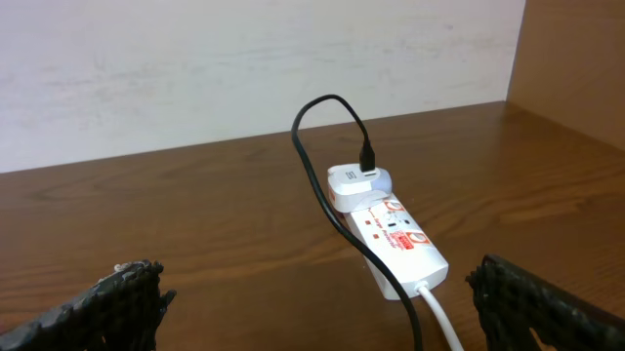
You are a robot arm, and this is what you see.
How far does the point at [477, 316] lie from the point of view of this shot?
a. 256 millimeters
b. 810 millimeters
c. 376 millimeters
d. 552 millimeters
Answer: a.
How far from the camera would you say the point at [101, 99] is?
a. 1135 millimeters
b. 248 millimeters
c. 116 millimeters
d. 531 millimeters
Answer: d.
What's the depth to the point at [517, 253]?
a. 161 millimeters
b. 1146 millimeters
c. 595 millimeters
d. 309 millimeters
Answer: d.
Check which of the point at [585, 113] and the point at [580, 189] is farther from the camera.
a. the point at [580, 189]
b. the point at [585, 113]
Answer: b.
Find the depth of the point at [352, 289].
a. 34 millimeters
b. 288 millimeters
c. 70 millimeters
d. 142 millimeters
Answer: b.
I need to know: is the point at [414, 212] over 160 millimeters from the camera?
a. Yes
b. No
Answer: a.
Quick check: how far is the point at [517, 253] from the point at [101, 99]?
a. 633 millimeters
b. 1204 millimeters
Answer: a.
